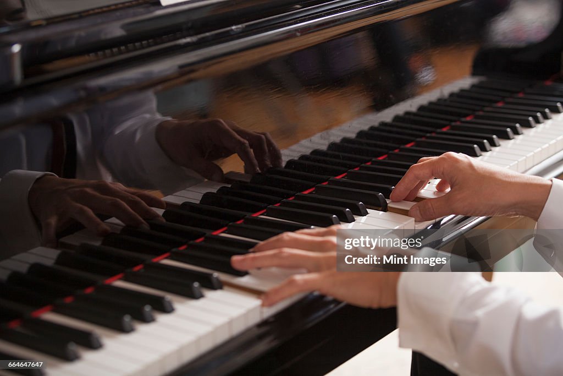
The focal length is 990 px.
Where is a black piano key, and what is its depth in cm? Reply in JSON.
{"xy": [117, 306], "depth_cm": 90.6}
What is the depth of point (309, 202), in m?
1.119
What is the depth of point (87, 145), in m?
0.922
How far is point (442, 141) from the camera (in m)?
1.303
